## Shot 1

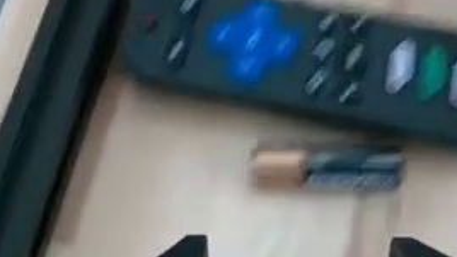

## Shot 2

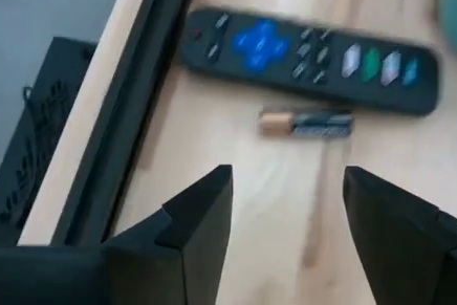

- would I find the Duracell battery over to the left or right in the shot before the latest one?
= right
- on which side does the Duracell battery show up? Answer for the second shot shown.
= right
